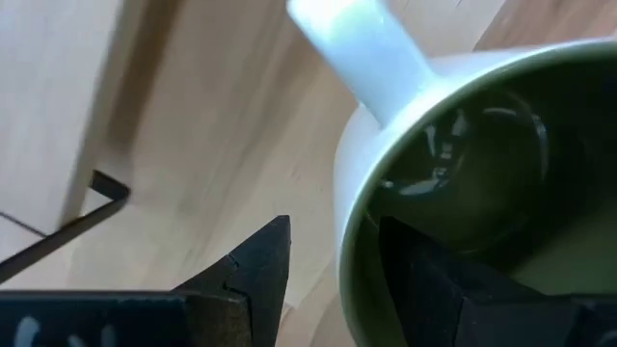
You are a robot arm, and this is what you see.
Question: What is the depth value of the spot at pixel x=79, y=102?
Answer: About 4.3 inches from the camera.

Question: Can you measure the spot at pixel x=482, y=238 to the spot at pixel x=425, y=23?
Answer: 4.0 inches or so.

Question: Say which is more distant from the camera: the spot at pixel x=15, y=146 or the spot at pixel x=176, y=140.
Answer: It would be the spot at pixel x=176, y=140.

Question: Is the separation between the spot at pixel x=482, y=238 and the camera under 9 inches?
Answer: yes

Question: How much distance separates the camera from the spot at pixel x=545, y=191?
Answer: Maybe 5.3 inches.

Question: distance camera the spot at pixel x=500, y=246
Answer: Roughly 5.7 inches from the viewpoint.

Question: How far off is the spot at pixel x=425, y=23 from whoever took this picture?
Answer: The depth is 5.1 inches.

